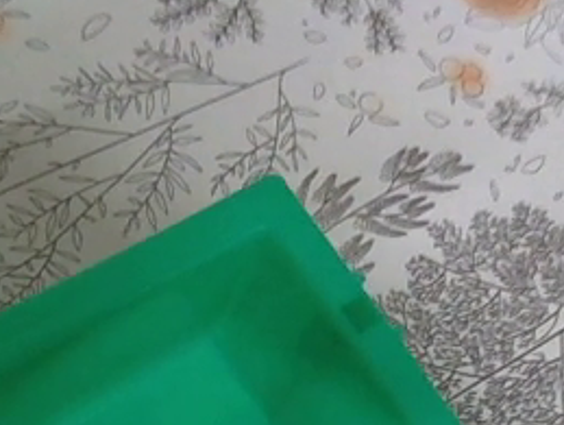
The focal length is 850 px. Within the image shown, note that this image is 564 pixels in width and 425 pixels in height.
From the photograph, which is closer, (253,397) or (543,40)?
(253,397)

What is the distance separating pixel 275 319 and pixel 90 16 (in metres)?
0.133

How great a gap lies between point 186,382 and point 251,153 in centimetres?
7.7

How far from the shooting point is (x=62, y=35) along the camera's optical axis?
280 millimetres

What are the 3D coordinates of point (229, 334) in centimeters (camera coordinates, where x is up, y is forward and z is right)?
(-3.2, 22.7, -1.3)

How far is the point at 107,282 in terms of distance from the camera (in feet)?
0.549

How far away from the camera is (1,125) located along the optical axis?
0.864ft

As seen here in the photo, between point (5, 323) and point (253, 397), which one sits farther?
point (253, 397)

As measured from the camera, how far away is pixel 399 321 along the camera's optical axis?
0.861 ft

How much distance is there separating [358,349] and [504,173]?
14.4 centimetres

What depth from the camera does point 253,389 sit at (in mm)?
236

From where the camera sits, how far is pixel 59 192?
25.8 cm

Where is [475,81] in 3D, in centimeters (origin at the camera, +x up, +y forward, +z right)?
(4.8, 30.9, 7.0)

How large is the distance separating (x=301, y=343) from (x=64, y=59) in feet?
0.427

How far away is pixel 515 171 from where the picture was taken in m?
0.297

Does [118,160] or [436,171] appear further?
[436,171]

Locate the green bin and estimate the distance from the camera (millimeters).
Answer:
(397,395), 169 millimeters

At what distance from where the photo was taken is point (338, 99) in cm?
29.3
